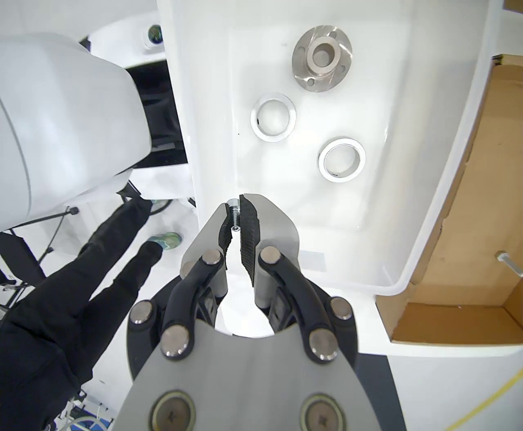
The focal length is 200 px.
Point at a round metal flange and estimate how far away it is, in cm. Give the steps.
Position in the image: (339, 69)
Endpoints: (291, 58), (351, 58)
Size in the image = 351 - 291 = 60 px
Actual size ≈ 5.5 cm
Distance from the camera = focal length * actual size / size in the image = 200 * 5.5 / 60 = 18.3 cm
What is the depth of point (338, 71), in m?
0.177
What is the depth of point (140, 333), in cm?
6.3
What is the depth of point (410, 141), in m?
0.198
